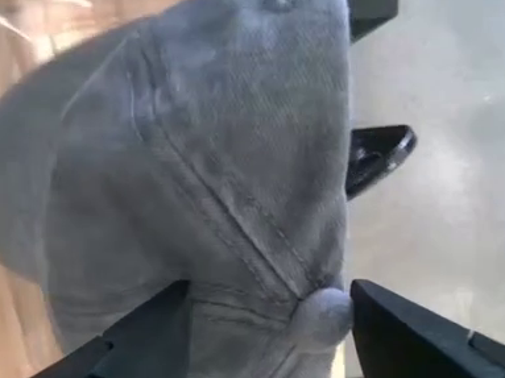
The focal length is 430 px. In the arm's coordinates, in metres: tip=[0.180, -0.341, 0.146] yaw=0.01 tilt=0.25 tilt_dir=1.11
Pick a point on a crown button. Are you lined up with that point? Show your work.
Crown button: at (326, 312)
Spot straight below the gripper: (276, 296)
Error right in the picture ≈ 0.009 m
Error up in the picture ≈ 0.000 m
Picture right, in the arm's axes = (cos(yaw), sin(yaw)) = (cos(0.01), sin(0.01)) = (1.000, 0.010)
Picture up, in the arm's axes = (-sin(yaw), cos(yaw)) = (-0.010, 1.000)
Move = error right × picture right + error up × picture up = 0.009 × (1.000, 0.010) + 0.000 × (-0.010, 1.000) = (0.009, 0.000) m
Target = tip + move = (0.180, -0.341) + (0.009, 0.000) = (0.189, -0.341) m
Length of the move = √(0.009² + 0.000²) = 0.009 m
Lined up (within 0.02 m)? 0.009 < 0.02, so yes
